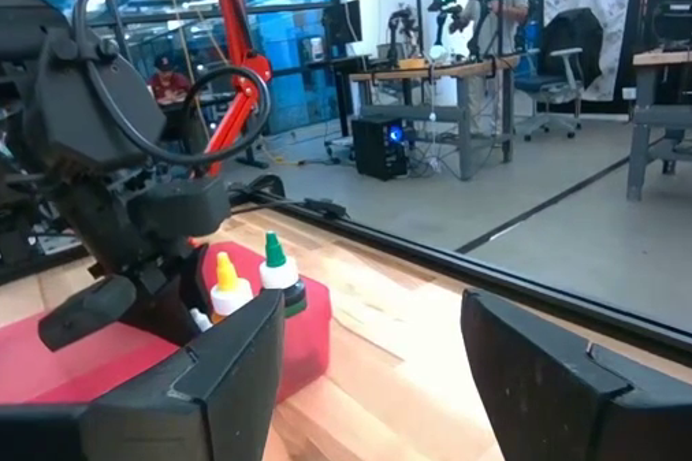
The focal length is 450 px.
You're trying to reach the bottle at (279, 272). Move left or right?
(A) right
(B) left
B
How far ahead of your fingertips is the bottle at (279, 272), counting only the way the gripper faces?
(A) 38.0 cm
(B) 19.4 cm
B
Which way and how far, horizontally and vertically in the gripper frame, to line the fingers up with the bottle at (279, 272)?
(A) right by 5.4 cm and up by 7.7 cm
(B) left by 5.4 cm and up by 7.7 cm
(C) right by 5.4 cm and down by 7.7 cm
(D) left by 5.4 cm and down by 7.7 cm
D
